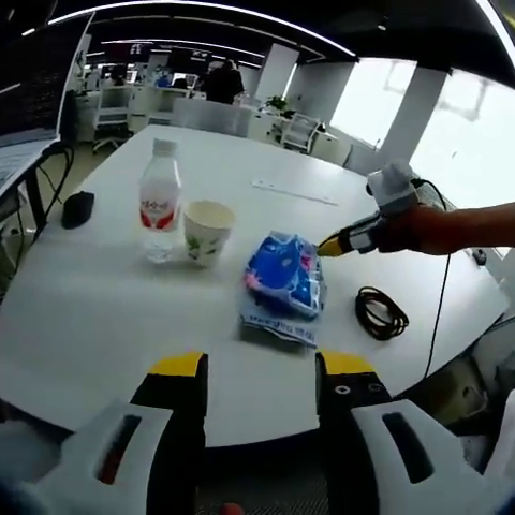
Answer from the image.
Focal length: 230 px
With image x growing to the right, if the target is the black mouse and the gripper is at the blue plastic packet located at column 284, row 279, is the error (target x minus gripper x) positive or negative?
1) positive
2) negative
2)
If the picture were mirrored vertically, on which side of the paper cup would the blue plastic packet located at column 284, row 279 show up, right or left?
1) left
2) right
2)
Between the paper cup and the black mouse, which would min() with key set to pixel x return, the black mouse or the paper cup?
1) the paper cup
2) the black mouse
2)
